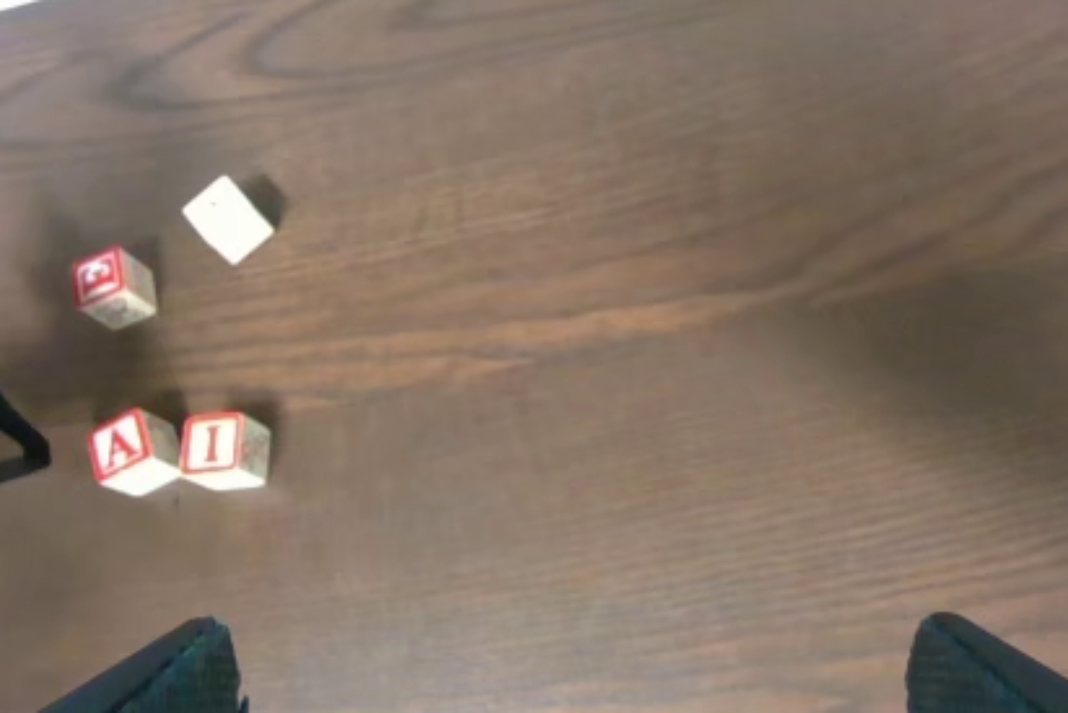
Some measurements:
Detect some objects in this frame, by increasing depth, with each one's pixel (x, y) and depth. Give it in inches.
- white letter cube: [221, 452]; 15.9 in
- white letter cube: [136, 452]; 16.2 in
- white letter cube: [110, 286]; 17.8 in
- white letter cube: [224, 216]; 17.9 in

